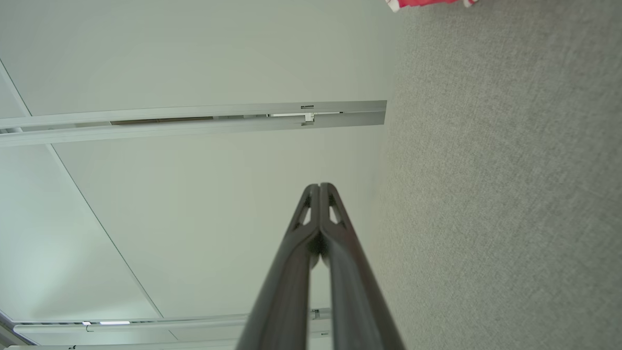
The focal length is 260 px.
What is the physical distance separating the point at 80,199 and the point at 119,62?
49.4 centimetres

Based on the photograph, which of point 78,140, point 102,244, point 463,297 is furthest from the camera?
point 102,244

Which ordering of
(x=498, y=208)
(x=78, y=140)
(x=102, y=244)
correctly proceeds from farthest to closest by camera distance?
(x=102, y=244)
(x=78, y=140)
(x=498, y=208)

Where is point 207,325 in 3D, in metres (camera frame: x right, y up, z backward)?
(-0.509, -0.737, -1.272)

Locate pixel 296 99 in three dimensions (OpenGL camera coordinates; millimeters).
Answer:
(-38, 204, -695)

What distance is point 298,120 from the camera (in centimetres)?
73.1

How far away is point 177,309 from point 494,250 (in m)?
1.416

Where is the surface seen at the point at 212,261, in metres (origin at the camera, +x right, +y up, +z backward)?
(-0.389, -0.341, -1.029)

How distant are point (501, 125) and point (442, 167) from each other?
0.074 metres

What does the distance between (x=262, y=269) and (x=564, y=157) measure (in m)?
1.076

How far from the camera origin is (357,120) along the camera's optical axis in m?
0.738

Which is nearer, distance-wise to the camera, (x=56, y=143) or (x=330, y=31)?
(x=330, y=31)

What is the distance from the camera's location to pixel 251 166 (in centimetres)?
79.3

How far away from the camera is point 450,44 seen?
0.211 meters

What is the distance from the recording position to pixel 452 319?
0.761ft

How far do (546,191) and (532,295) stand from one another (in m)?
0.064

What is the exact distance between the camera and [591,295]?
0.381 ft

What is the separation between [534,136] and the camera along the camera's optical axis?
141mm

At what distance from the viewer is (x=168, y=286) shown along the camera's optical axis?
1.110m

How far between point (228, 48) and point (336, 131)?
351 mm

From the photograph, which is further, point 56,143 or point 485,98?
point 56,143

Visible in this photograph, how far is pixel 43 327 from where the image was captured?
1.264m

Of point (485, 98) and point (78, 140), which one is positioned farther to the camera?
point (78, 140)
